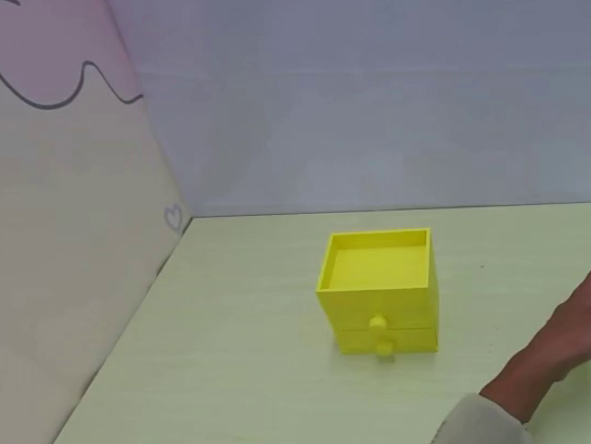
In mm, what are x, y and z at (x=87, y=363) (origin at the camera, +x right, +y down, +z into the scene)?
(-236, 183, 641)

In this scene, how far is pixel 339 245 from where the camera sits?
22.09 inches

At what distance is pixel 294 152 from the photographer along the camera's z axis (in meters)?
0.719

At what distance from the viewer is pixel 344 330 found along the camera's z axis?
1.776ft

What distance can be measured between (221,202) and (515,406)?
0.584 m

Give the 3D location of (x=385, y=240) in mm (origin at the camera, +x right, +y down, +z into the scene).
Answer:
(95, 21, 546)

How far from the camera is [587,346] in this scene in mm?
377

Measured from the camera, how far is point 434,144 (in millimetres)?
635

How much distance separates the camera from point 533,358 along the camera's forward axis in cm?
38.8

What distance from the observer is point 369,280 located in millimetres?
503

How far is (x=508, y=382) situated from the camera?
0.385m

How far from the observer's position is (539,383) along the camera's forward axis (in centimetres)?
38.3

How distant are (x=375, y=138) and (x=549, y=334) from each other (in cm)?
35.9

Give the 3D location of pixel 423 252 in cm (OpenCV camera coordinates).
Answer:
(12.9, 3.2, 51.9)
